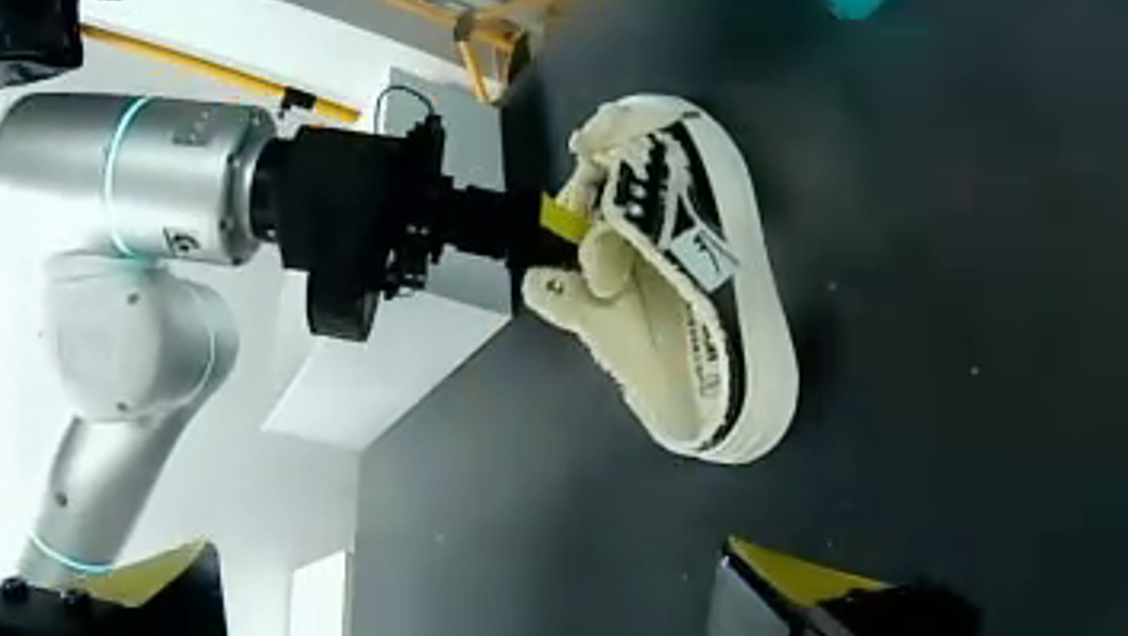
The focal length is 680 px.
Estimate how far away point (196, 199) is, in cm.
33.9
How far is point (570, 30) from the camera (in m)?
0.659
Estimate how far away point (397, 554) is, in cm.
69.6
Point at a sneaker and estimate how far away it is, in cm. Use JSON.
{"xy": [672, 231], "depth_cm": 33.7}
